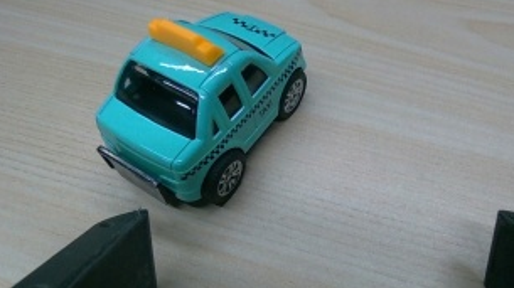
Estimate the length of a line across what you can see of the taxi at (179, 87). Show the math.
Real size ≈ 4.1 cm
Edge pixels: (130, 55), (258, 140)
Apparent size = √((258 - 130)² + (140 - 55)²) = 154 px
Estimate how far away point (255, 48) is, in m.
0.108
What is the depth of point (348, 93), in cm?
13.2
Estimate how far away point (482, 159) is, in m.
0.118
